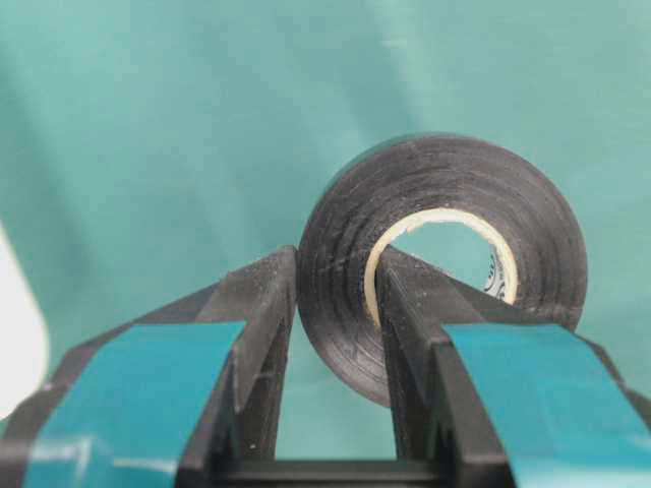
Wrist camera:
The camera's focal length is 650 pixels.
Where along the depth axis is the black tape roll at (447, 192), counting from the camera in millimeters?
142 millimeters.

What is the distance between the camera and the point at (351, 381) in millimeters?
155 millimeters.

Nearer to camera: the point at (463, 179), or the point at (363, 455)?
The point at (463, 179).

